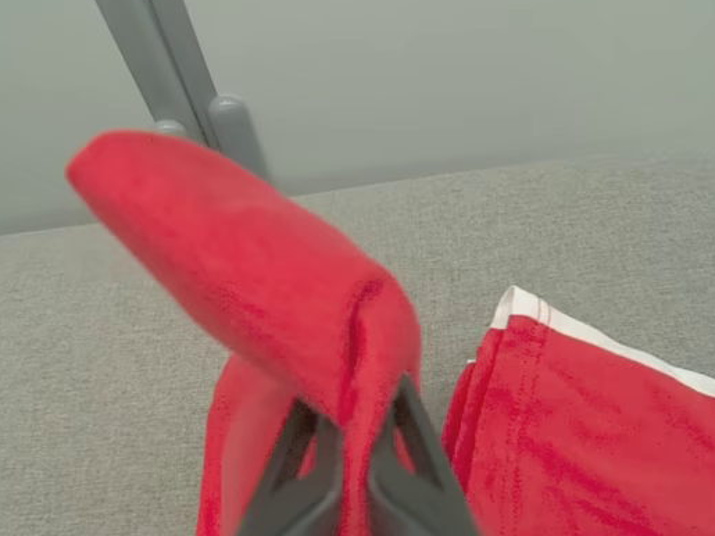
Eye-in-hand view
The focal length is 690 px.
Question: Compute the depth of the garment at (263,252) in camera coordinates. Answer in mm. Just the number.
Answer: 100

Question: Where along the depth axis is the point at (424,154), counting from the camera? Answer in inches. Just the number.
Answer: 28.9

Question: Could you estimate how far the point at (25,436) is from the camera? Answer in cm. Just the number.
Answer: 32.0

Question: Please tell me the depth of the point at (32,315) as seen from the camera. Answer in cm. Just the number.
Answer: 37.4

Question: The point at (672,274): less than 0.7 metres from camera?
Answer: Yes

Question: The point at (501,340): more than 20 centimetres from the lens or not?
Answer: Yes

